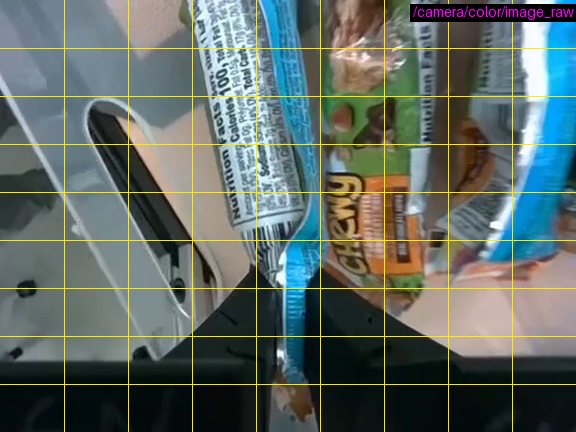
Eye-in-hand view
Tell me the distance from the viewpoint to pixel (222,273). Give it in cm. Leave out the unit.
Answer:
16.7
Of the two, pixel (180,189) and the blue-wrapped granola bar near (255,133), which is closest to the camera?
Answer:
blue-wrapped granola bar near (255,133)
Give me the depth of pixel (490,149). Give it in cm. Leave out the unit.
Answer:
10.1
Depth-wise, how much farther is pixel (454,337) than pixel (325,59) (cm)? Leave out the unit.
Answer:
4.6
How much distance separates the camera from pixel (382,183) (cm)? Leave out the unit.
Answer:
11.3
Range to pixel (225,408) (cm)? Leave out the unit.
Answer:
3.6
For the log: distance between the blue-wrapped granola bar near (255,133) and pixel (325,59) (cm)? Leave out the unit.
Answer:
3.5
